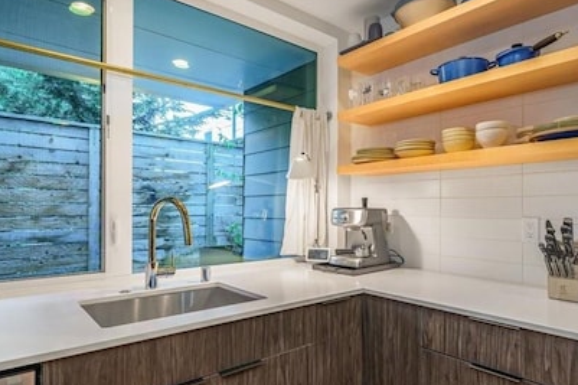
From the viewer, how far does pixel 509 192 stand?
1.70m

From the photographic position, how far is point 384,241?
6.93ft

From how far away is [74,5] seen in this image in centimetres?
173

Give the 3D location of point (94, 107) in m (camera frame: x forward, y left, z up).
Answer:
(1.75, 0.85, 0.37)

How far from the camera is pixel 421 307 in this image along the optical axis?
1379mm

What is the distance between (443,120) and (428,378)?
132 centimetres

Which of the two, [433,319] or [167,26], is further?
[167,26]

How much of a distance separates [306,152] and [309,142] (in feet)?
0.25

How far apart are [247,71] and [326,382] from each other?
67.7 inches

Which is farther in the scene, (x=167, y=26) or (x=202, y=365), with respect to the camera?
(x=167, y=26)

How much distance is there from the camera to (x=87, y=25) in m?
1.74

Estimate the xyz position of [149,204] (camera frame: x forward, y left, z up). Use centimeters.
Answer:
(187, 67, -6)

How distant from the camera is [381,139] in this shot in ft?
7.84

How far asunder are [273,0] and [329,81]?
0.60 metres

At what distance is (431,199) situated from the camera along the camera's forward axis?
2.03 meters

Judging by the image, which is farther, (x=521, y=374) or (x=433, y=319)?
(x=433, y=319)

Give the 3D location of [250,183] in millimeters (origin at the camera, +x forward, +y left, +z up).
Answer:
(2281, 225, 43)

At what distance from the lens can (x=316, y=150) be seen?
2.45m

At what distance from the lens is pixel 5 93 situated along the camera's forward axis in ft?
5.13

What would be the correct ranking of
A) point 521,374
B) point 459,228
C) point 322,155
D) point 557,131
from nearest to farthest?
point 521,374, point 557,131, point 459,228, point 322,155

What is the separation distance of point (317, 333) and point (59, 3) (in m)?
1.75

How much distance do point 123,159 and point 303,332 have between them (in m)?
1.13

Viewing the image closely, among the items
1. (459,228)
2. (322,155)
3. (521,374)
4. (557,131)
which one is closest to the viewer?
(521,374)
